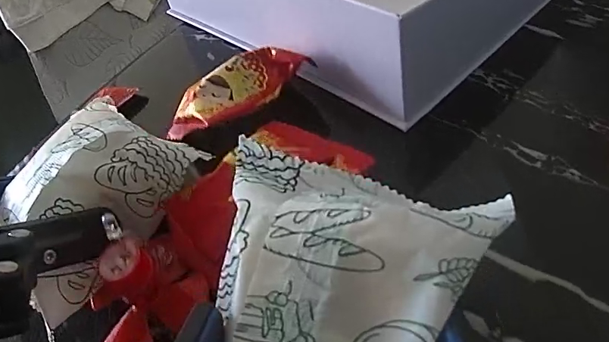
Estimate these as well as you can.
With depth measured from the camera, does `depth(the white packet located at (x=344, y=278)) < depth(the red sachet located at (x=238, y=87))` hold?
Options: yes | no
yes

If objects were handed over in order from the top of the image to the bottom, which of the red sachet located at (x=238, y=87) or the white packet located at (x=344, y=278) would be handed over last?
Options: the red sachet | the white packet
the white packet

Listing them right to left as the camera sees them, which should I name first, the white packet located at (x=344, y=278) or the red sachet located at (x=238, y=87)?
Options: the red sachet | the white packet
the white packet

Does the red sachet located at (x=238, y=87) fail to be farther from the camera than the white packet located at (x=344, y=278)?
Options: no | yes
no

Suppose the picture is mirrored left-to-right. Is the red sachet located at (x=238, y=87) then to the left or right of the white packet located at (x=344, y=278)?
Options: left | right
right

